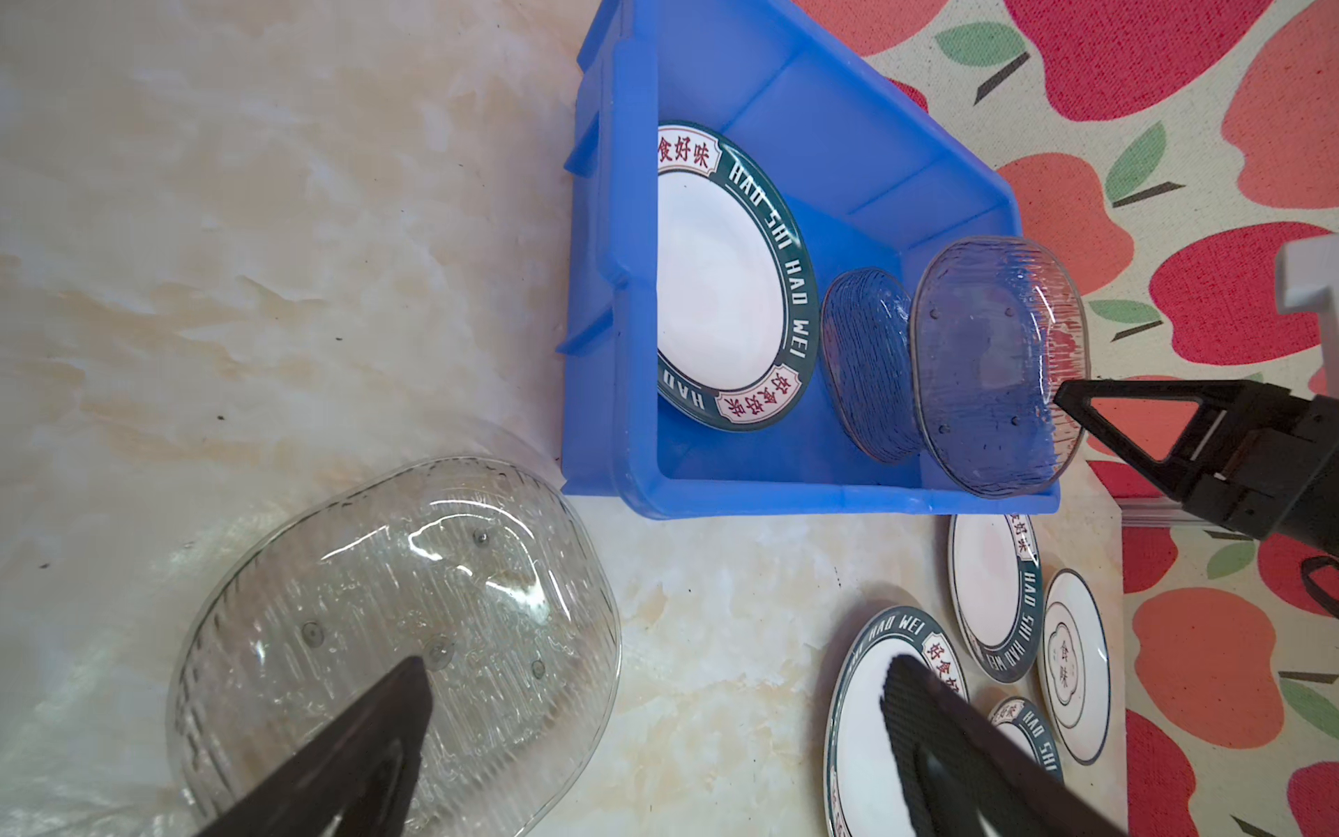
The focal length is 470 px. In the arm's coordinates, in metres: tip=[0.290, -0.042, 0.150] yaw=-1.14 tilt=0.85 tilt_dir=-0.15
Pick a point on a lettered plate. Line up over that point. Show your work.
Lettered plate: pixel (736, 294)
Spot straight below the gripper: (485, 592)
Gap right in the picture ≈ 0.144 m
Gap up in the picture ≈ 0.166 m
Picture right, in the arm's axes = (cos(yaw), sin(yaw)) = (cos(-1.14), sin(-1.14)) = (0.418, -0.909)
Picture up, in the arm's axes = (-sin(yaw), cos(yaw)) = (0.909, 0.418)
Move = gap right × picture right + gap up × picture up = 0.144 × (0.418, -0.909) + 0.166 × (0.909, 0.418) = (0.211, -0.062) m
Target = tip + move = (0.290, -0.042) + (0.211, -0.062) = (0.501, -0.104) m
Length of the move = √(0.211² + (-0.062)²) = 0.220 m
Lined up to begin with (within 0.02 m)? 0.220 ≥ 0.02, so no
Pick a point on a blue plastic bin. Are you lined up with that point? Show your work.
Blue plastic bin: pixel (732, 65)
Spot straight below the gripper: (485, 592)
Gap right in the picture ≈ 0.102 m
Gap up in the picture ≈ 0.267 m
Picture right, in the arm's axes = (cos(yaw), sin(yaw)) = (cos(-1.14), sin(-1.14)) = (0.418, -0.909)
Picture up, in the arm's axes = (-sin(yaw), cos(yaw)) = (0.909, 0.418)
Move = gap right × picture right + gap up × picture up = 0.102 × (0.418, -0.909) + 0.267 × (0.909, 0.418) = (0.285, 0.019) m
Target = tip + move = (0.290, -0.042) + (0.285, 0.019) = (0.575, -0.023) m
Length of the move = √(0.285² + 0.019²) = 0.286 m
Lined up (within 0.02 m)? 0.286 ≥ 0.02, so no
